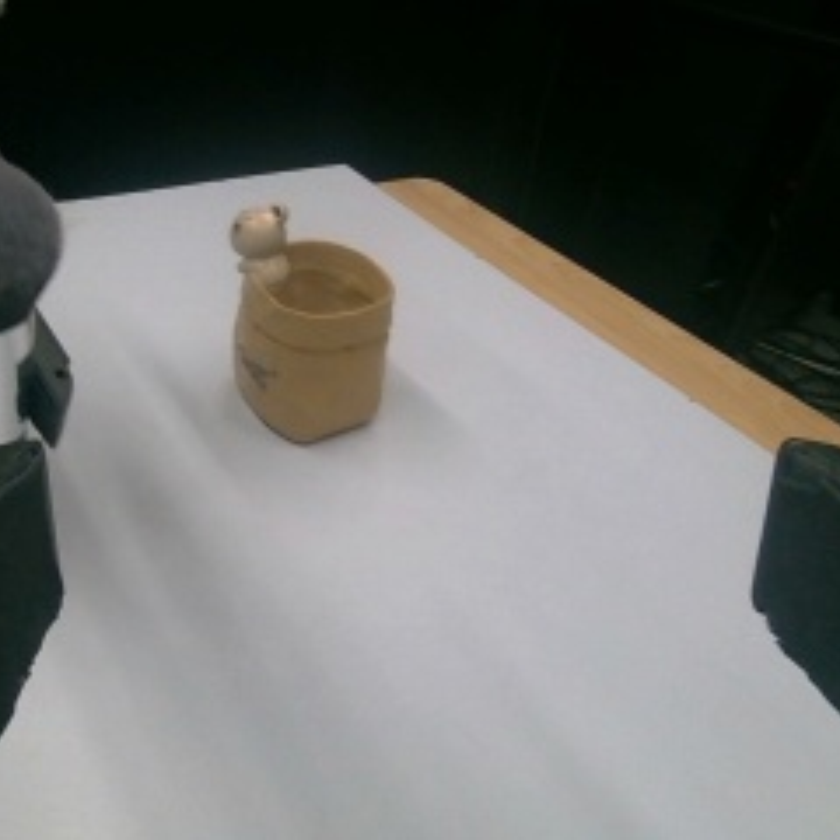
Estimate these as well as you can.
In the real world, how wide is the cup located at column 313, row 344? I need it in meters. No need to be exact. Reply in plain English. Close to 0.08 m.
